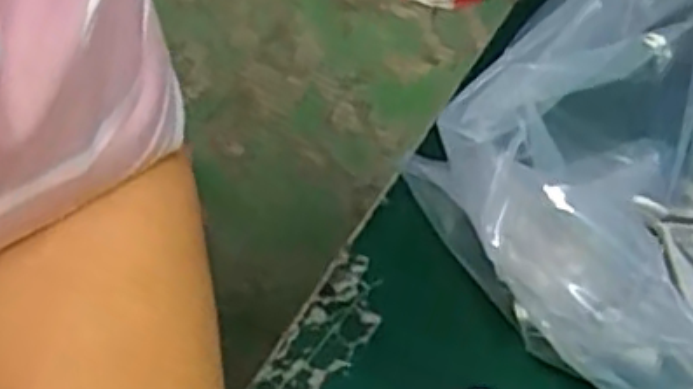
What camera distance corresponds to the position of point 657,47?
0.955 ft

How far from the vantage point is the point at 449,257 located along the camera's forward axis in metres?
0.348

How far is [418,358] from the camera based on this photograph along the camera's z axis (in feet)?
1.042

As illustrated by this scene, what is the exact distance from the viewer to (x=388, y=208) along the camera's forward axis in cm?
36.8

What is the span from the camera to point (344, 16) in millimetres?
1857

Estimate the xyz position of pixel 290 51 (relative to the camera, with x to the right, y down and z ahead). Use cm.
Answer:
(-9.2, -24.1, 169.0)

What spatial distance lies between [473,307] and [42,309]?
146 mm

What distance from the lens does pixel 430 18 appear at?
6.124 feet

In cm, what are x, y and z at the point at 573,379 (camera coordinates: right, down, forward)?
(7.4, 6.0, 31.0)

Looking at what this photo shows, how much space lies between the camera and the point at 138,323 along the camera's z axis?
26.5 cm

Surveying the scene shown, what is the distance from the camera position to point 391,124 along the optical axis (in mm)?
1588

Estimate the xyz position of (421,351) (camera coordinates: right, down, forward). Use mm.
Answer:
(25, 52, 319)

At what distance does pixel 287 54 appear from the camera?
1.684 metres
